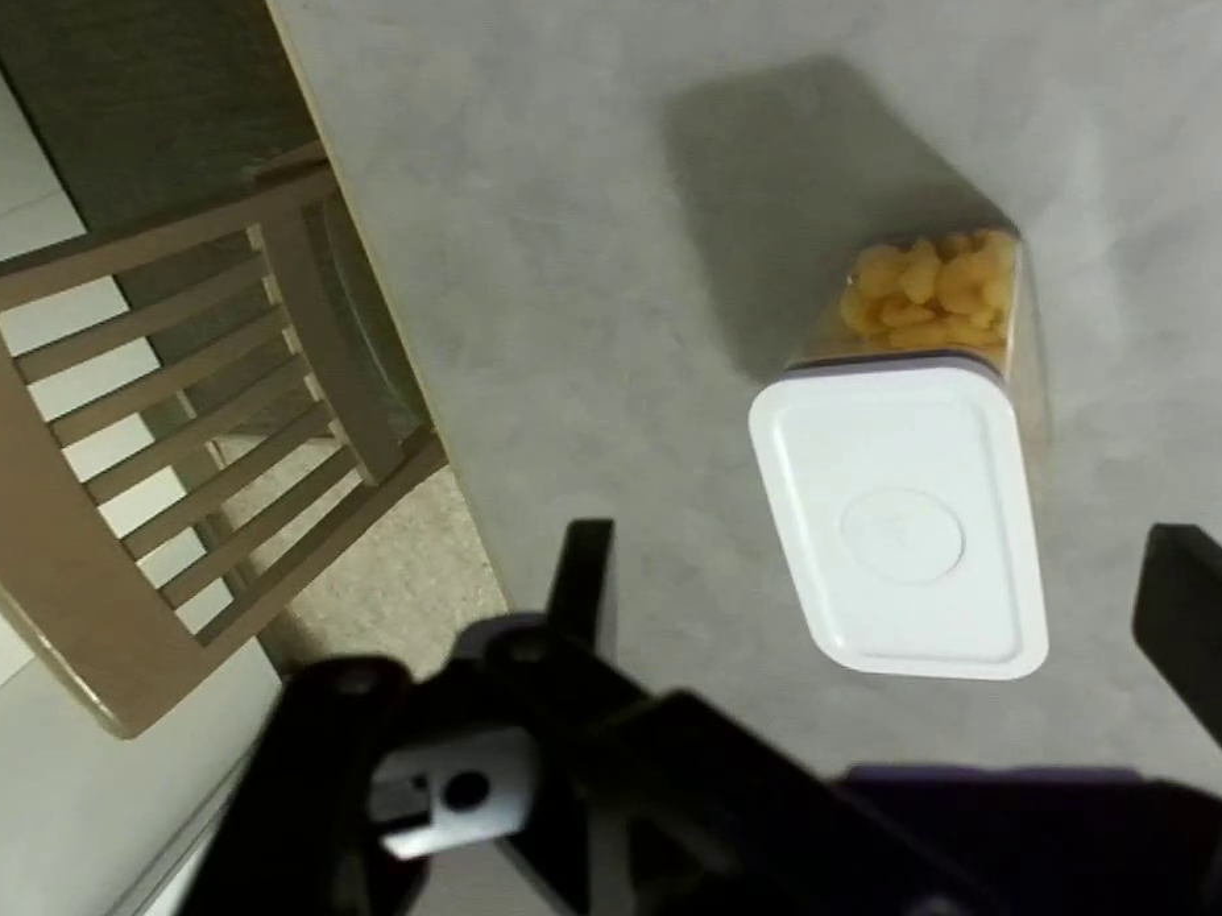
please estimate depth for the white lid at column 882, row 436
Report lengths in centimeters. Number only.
38.3
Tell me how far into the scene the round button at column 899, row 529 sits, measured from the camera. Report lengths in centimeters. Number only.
40.4
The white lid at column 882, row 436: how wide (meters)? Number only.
0.107
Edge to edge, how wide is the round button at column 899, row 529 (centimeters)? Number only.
5.0
